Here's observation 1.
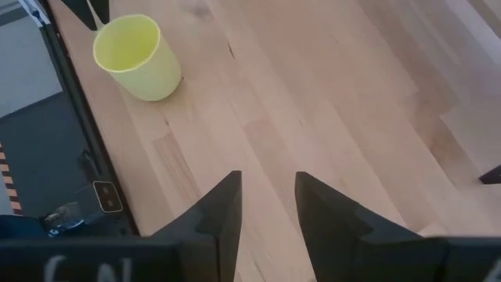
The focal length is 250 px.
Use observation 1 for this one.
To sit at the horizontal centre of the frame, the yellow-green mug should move right.
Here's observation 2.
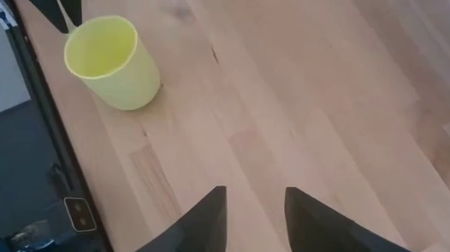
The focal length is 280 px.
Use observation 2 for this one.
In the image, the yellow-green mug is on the left.
